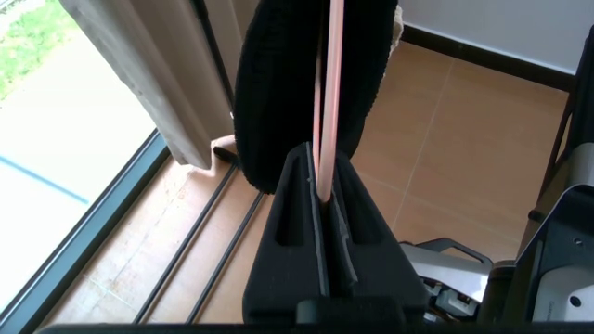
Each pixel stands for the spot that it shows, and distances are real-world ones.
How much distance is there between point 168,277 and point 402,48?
4.935 ft

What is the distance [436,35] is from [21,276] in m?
1.990

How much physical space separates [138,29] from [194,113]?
0.369 metres

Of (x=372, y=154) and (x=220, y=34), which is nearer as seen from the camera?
(x=220, y=34)

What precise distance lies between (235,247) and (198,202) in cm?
24.5

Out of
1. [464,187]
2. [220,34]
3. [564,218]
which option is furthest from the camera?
[464,187]

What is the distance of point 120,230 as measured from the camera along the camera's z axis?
1180mm

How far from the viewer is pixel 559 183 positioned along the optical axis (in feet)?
0.973

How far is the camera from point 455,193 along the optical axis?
117.4 cm

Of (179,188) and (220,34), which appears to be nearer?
(220,34)

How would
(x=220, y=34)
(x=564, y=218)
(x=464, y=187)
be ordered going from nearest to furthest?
(x=564, y=218) < (x=220, y=34) < (x=464, y=187)

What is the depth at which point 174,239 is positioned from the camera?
1151 mm

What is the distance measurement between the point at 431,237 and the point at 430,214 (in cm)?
8.7

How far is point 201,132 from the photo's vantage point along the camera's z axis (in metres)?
1.119

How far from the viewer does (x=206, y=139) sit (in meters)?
1.169

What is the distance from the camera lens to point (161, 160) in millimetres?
1295

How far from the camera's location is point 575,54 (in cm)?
123.1

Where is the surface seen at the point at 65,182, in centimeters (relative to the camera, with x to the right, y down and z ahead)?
(-87.1, 5.8, 113.8)

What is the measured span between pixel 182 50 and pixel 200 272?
0.751 metres

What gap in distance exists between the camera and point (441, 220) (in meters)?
1.130

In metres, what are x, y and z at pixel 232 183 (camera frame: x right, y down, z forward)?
(-0.256, 0.066, 1.248)

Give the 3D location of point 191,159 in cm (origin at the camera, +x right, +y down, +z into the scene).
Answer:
(-39.9, -3.1, 117.2)

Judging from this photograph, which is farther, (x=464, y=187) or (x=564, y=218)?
(x=464, y=187)
